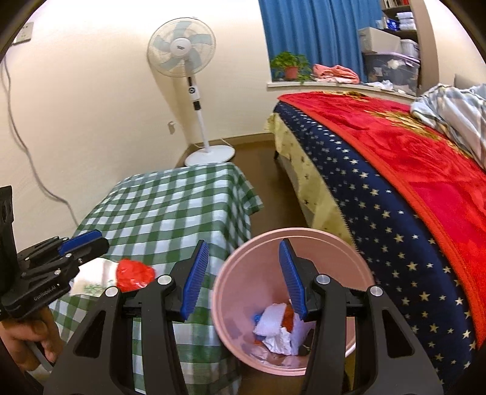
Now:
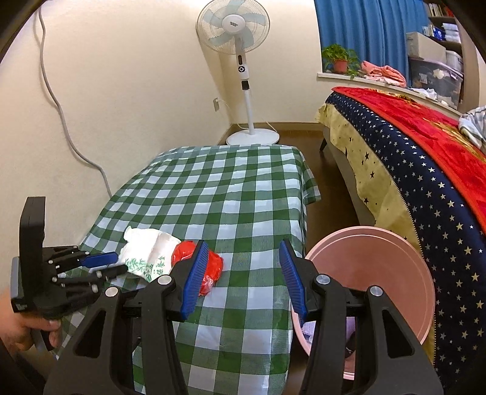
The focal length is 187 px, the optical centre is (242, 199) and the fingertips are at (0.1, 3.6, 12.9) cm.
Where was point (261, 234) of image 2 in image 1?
[187, 245]
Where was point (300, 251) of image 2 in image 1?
[221, 257]
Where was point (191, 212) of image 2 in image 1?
[137, 233]
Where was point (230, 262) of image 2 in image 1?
[162, 271]
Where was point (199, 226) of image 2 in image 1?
[142, 243]
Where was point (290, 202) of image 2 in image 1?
[215, 215]
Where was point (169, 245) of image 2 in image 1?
[112, 269]
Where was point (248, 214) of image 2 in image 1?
[179, 229]
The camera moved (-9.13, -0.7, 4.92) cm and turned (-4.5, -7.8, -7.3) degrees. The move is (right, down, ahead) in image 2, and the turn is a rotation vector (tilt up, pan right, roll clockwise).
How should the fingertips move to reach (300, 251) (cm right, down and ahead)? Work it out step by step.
In image 1: (221, 257)
Lens distortion: too large to triangulate
Estimated depth ≈ 26.2 cm
Right of the camera ≈ 8.6 cm
Down from the camera ≈ 7.7 cm
From the fingertips = (right, down, depth) - fingertips = (8.6, 7.7, 26.2) - (0.1, 3.6, 12.9) = (8.5, 4.1, 13.3) cm
Between the fingers? no
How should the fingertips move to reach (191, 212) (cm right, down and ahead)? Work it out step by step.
In image 1: (137, 233)
Lens distortion: too large to triangulate
Estimated depth ≈ 35.1 cm
Right of the camera ≈ -9.9 cm
Down from the camera ≈ 2.6 cm
From the fingertips = (right, down, depth) - fingertips = (-9.9, 2.6, 35.1) - (0.1, 3.6, 12.9) = (-10.0, -1.0, 22.2) cm
Between the fingers? no
